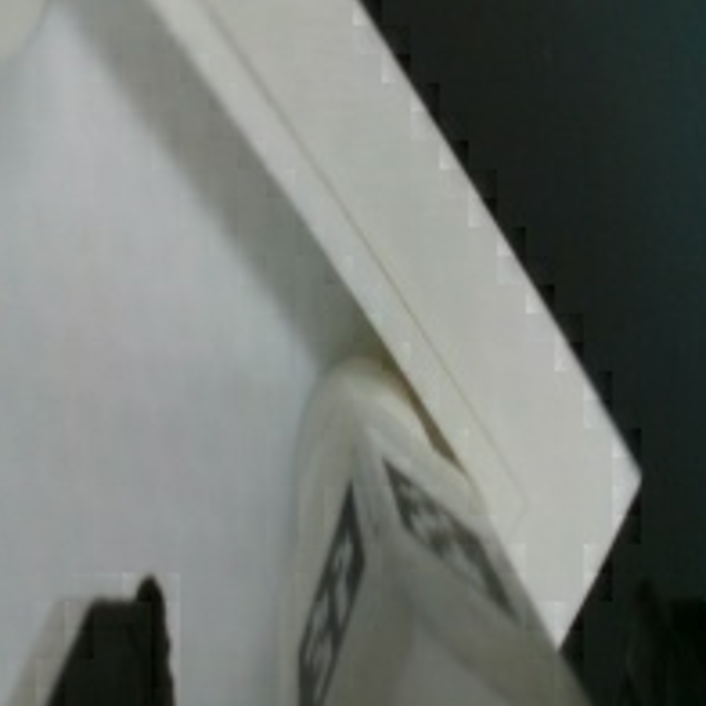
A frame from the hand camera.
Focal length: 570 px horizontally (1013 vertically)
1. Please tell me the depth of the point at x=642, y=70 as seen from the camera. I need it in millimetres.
152
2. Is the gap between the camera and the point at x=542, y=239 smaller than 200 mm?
Yep.
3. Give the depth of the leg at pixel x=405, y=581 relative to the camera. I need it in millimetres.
70
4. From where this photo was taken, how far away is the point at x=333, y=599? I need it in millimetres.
87
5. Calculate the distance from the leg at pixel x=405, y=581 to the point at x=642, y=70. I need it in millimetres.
124
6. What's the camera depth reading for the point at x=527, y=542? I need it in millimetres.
133
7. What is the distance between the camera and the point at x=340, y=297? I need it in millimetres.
148
